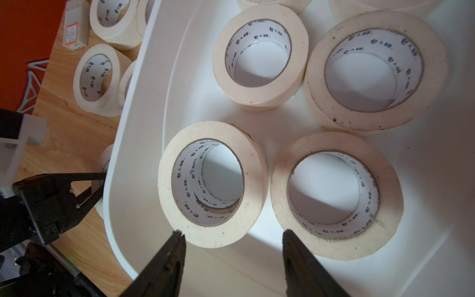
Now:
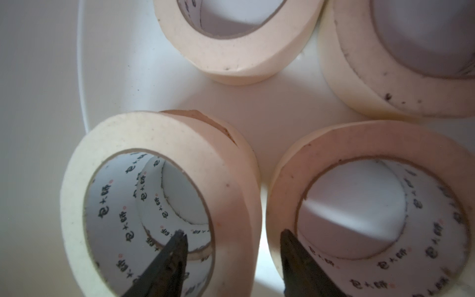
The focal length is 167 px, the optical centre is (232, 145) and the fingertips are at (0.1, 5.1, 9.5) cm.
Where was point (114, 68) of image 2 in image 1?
[181, 98]
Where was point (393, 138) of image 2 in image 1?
[338, 141]
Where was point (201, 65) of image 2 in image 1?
[236, 100]
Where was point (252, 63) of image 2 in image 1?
[265, 100]
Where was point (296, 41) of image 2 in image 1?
[289, 90]
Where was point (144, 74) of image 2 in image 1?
[196, 102]
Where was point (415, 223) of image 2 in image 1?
[362, 197]
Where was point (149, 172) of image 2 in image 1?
[197, 162]
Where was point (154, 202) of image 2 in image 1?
[197, 182]
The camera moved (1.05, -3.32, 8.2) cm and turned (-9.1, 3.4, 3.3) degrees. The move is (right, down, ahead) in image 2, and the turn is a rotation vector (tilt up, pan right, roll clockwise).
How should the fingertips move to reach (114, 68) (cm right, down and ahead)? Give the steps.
Match in image 1: (181, 98)
Lens distortion: small
With the camera's turn undone = (181, 98) rotated by (9.1, -3.4, -3.3) degrees = (163, 70)
Shift in x = 163 - 114 = 49 px
Pixels from centre = 163 - 232 = -69 px
Depth = (focal length * move right - pixels from centre * move ahead) / shift = (167 * 1.05 - (-69) * 8.2) / 49 = (175.35 - (-565.8)) / 49 = 741.15 / 49 = 15.1 cm
Right of the camera: about -10.7 cm
Down from the camera: about -6.5 cm
Offset = (right, down, depth) - fingertips = (-10.7, -6.5, 15.1) - (0.1, 5.1, 9.5) = (-10.8, -11.6, 5.6) cm
Would closing now pinch that exact spot? no
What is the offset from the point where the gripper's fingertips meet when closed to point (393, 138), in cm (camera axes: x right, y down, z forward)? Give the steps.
Match in image 1: (338, 141)
Lens distortion: small
With the camera's turn undone = (338, 141) rotated by (9.1, -3.4, -3.3) degrees = (325, 109)
Shift in x = 325 - 393 = -68 px
Pixels from centre = 325 - 232 = 93 px
Depth = (focal length * move right - pixels from centre * move ahead) / shift = (167 * 1.05 - 93 * 8.2) / (-68) = (175.35 - 762.6) / (-68) = -587.25 / (-68) = 8.6 cm
Right of the camera = (x - centre x) * depth / focal length = (393 - 232) * 8.6 / 167 = 8.3 cm
Down from the camera = (y - centre y) * depth / focal length = (138 - 145) * 8.6 / 167 = -0.4 cm
Offset = (right, down, depth) - fingertips = (8.3, -0.4, 8.6) - (0.1, 5.1, 9.5) = (8.2, -5.5, -0.9) cm
Would closing now pinch that exact spot? no
